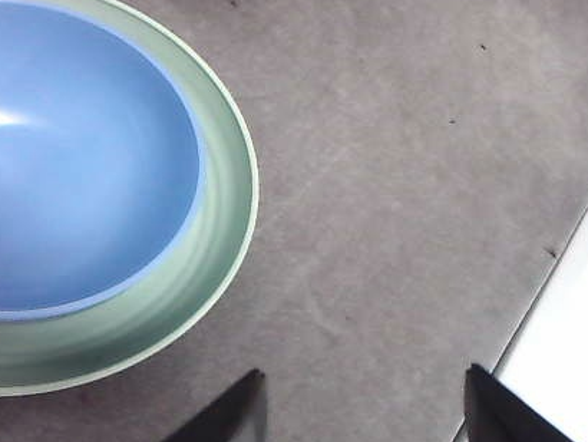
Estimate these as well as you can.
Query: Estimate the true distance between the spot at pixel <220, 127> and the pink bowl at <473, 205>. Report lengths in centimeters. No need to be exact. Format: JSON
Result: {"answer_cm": null}
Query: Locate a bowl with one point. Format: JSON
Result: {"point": [27, 158]}
